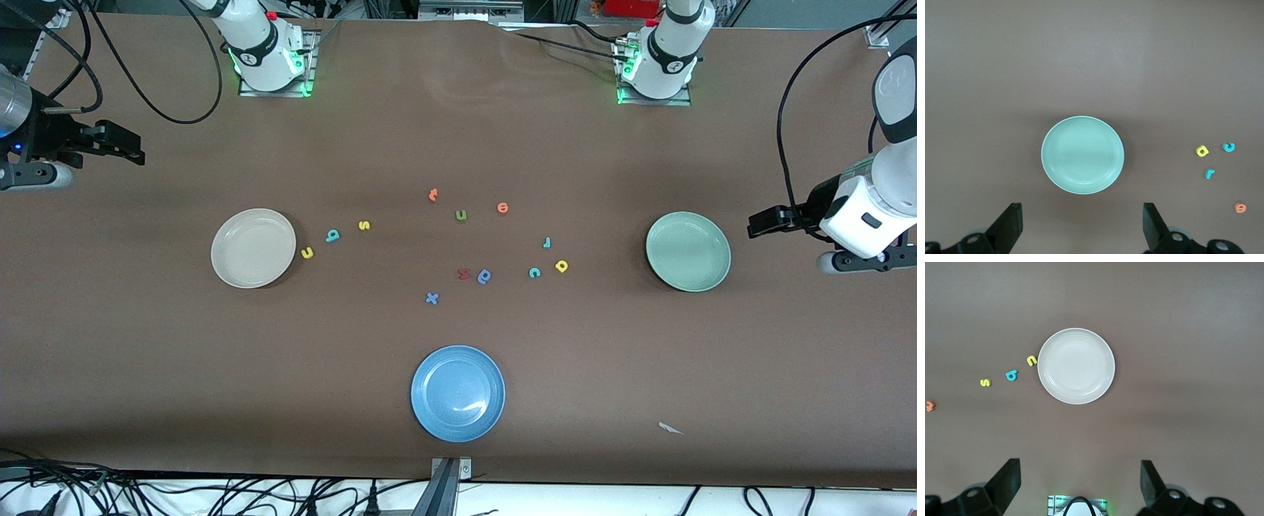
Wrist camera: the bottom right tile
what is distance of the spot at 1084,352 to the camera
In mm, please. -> 535 mm.
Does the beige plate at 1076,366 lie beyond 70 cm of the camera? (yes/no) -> No.
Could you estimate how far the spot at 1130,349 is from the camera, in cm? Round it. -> 54 cm.
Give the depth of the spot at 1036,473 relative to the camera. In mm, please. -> 652 mm.
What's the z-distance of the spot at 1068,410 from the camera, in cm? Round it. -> 59 cm.
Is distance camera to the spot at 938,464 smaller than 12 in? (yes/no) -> No.
